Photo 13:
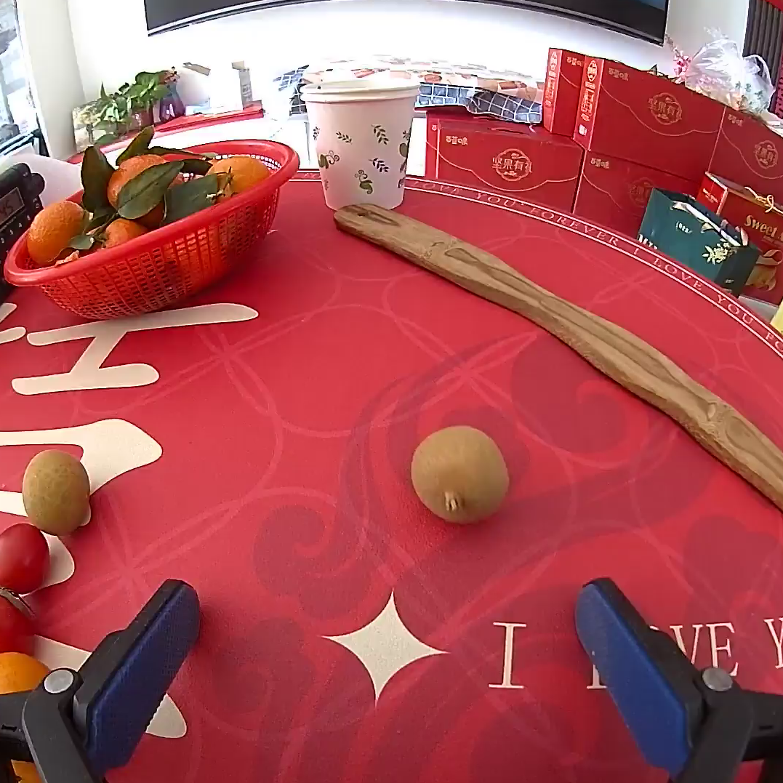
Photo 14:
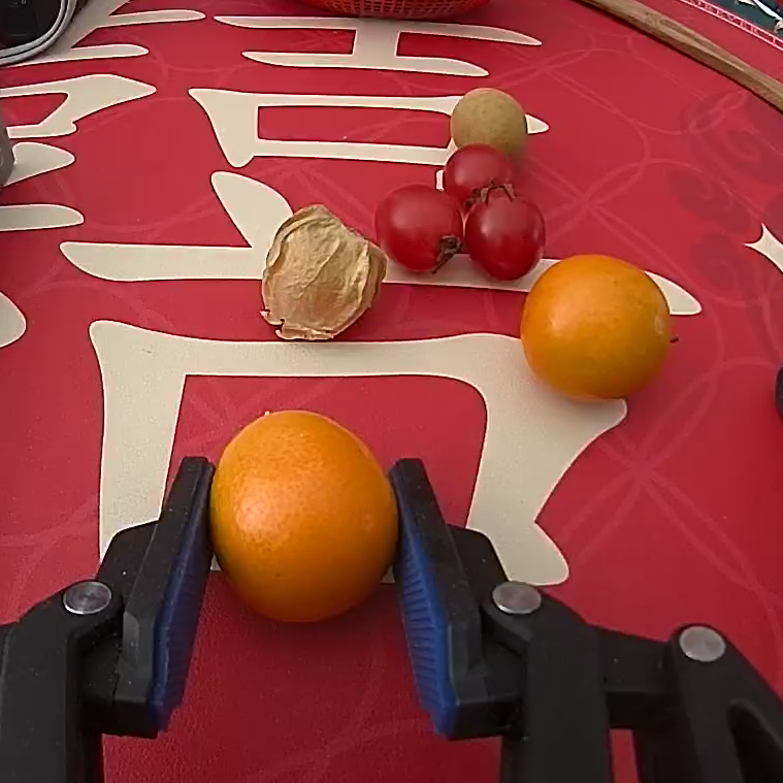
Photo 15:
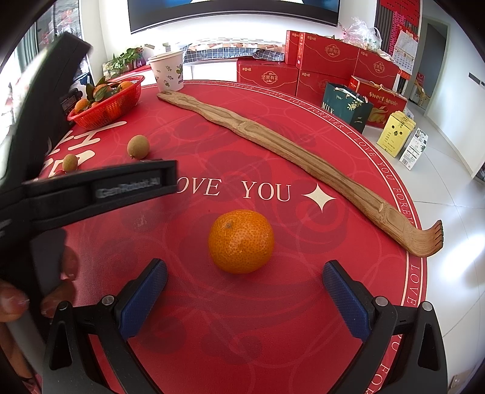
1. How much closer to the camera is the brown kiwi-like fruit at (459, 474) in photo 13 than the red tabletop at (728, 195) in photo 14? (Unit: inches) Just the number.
3.5
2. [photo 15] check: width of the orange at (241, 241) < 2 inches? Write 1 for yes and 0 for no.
1
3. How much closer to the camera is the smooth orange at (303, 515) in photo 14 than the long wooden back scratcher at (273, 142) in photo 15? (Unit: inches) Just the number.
3.3
